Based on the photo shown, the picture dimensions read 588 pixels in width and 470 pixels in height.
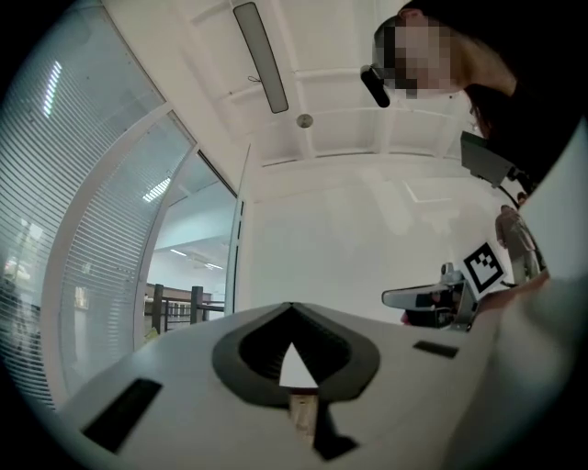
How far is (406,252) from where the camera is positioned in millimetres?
1376

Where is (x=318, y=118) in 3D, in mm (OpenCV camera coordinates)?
(420, -1951, 1911)

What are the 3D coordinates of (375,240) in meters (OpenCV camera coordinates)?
(0.984, 0.077, 1.521)

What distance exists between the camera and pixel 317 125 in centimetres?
201.8

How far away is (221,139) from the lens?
4.536ft

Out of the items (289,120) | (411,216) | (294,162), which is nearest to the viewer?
(411,216)

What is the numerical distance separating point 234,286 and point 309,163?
2.39 m

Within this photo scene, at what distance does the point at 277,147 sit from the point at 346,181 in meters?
1.50

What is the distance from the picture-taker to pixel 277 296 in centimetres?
150.8

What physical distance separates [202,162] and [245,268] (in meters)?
1.24

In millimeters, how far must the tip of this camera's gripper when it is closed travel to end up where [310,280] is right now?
1489

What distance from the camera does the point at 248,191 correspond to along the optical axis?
6.582 ft

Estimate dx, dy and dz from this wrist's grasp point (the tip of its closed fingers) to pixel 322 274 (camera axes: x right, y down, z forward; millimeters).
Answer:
(326, 393, 1401)

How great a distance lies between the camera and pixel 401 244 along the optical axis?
142.6cm

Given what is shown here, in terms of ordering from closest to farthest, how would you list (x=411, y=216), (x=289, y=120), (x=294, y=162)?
(x=411, y=216) → (x=289, y=120) → (x=294, y=162)

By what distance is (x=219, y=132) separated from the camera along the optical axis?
132.0cm

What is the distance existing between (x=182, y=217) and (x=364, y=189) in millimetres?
3729

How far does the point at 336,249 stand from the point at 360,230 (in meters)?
0.39

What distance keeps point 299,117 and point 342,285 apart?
1950 mm

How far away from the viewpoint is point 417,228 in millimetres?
1443

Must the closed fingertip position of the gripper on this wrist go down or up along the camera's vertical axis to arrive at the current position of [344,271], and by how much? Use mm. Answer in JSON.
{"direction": "down", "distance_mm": 359}

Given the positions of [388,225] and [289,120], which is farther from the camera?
[289,120]

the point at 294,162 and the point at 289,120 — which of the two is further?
the point at 294,162

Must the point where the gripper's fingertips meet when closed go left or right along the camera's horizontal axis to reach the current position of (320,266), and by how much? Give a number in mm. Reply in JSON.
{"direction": "right", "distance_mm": 300}

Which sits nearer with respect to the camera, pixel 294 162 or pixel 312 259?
pixel 312 259

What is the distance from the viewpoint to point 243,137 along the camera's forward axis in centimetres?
194.5

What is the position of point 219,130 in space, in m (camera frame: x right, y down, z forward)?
(-0.893, -1.254, 1.319)
